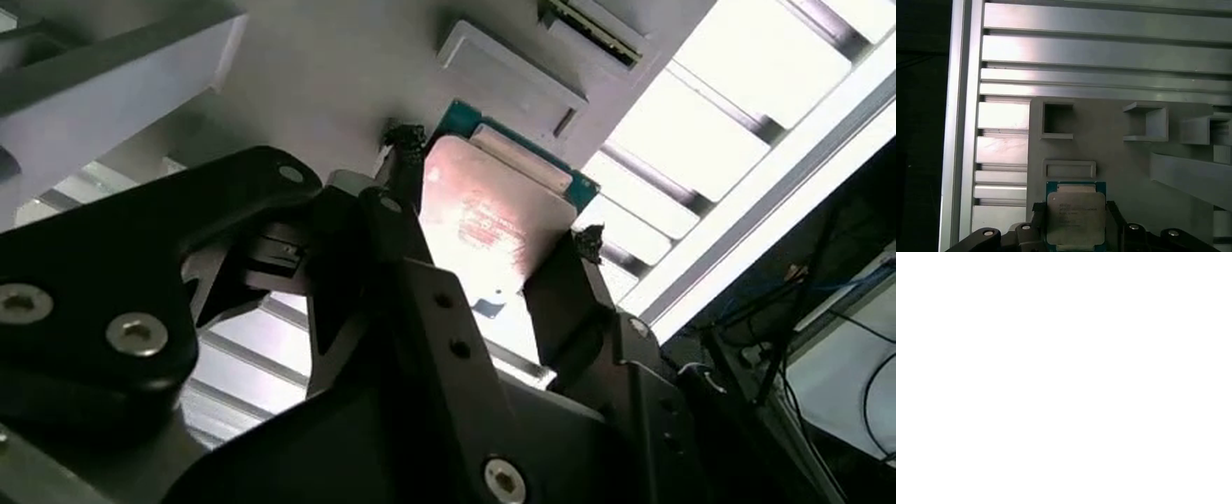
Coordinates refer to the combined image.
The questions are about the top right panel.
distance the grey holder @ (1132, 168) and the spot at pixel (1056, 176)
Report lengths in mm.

Approximately 88 millimeters.

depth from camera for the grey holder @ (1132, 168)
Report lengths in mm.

Around 240 millimeters.

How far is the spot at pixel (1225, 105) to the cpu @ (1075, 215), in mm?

My estimate is 237 millimeters.

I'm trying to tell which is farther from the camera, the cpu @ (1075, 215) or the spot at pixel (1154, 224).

I think the spot at pixel (1154, 224).

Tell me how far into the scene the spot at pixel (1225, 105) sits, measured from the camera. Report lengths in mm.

The spot at pixel (1225, 105) sits about 254 millimeters away.

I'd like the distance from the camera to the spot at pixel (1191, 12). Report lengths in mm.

Close to 257 millimeters.

